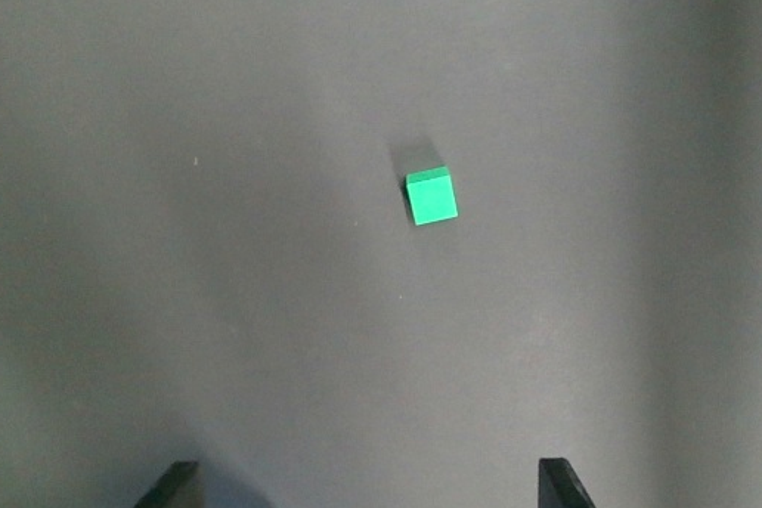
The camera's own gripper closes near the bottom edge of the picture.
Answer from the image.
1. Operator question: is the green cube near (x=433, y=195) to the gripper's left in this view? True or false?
false
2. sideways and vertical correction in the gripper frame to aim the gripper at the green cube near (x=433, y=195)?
right by 0.029 metres, up by 0.104 metres
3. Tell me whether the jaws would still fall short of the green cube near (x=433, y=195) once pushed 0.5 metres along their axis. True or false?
false
